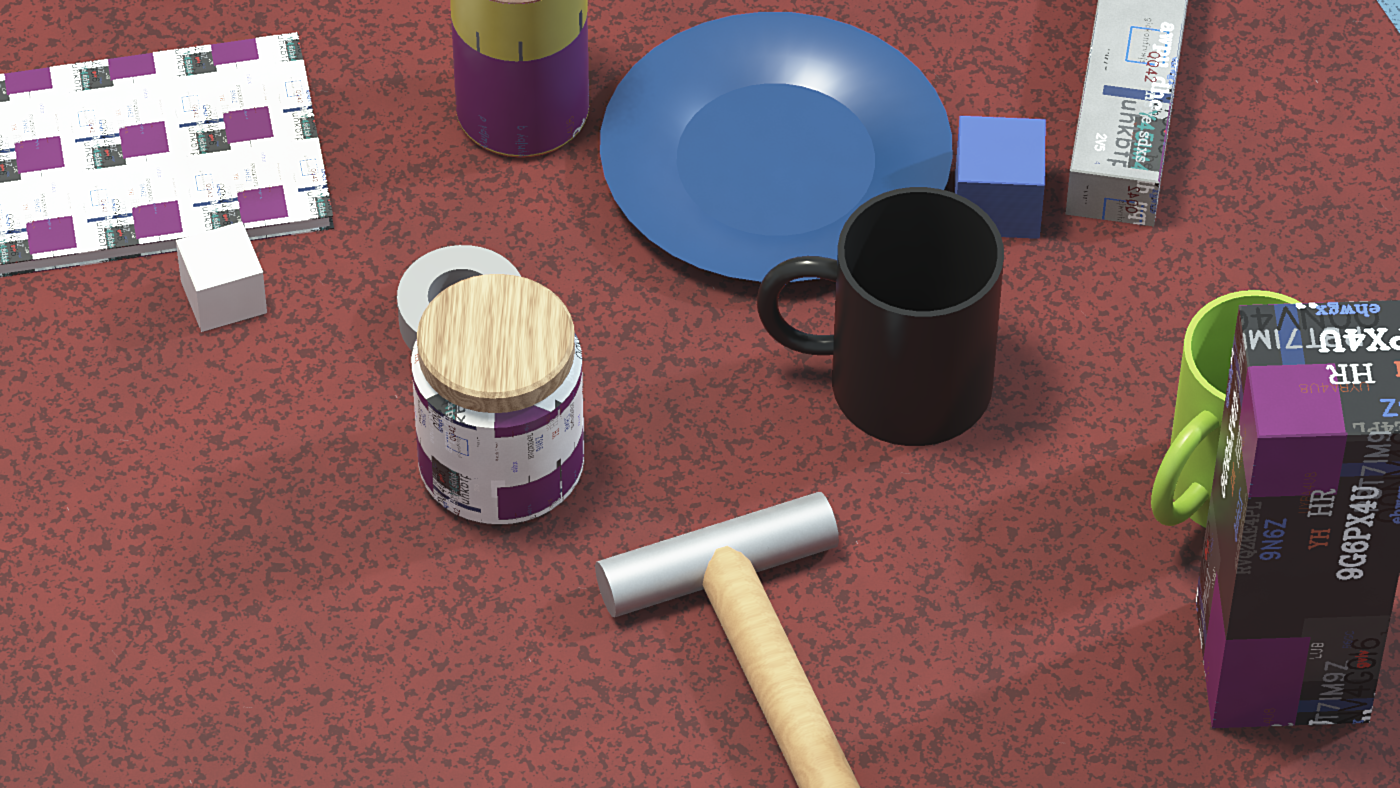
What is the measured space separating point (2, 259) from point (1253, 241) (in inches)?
23.84

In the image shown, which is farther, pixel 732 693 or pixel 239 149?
pixel 239 149

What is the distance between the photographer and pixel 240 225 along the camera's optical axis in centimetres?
239.2

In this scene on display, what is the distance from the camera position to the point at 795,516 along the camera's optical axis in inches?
90.46

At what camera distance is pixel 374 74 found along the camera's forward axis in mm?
2493

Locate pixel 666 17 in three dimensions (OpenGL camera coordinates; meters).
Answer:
(-0.017, 0.190, -2.517)

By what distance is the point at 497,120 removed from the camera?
2.44 meters

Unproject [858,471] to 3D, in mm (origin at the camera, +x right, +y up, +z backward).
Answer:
(74, -36, -2346)

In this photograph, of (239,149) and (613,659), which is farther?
(239,149)

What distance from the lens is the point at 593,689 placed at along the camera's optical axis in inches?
89.41

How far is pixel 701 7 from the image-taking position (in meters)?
2.52

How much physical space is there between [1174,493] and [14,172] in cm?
58.7

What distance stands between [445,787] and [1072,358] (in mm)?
380

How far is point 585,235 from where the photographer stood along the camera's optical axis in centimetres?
243.2

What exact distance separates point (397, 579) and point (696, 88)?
32.3cm

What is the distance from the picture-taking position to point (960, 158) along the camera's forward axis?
2408 mm

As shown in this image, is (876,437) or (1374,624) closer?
(1374,624)
